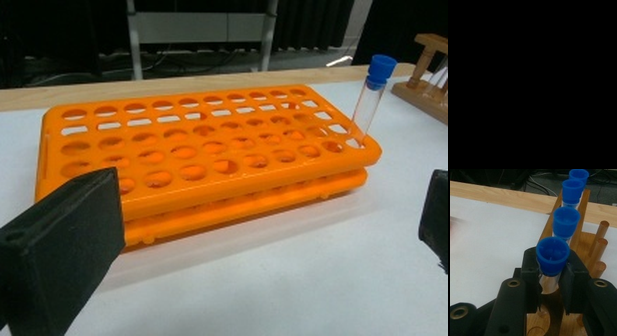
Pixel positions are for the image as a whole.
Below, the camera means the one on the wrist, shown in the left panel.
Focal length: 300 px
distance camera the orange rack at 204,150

approximately 22.0cm

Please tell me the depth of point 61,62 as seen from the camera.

approximately 162.5cm

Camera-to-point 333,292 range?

approximately 19.1cm

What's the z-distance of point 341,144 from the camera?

approximately 23.6cm

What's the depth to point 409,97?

approximately 41.8cm

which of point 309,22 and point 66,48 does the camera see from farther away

point 309,22

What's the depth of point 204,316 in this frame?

approximately 17.6cm

